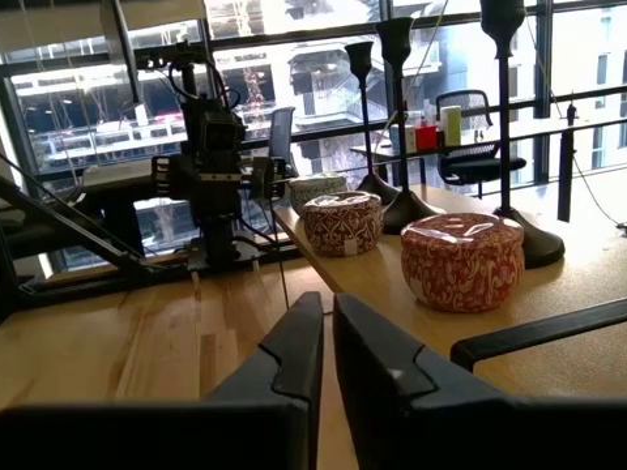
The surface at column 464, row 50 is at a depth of 3.49m.
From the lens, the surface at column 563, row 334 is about 0.19m away.
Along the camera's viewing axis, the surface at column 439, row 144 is 2.58m out.
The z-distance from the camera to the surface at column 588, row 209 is 3.52m.
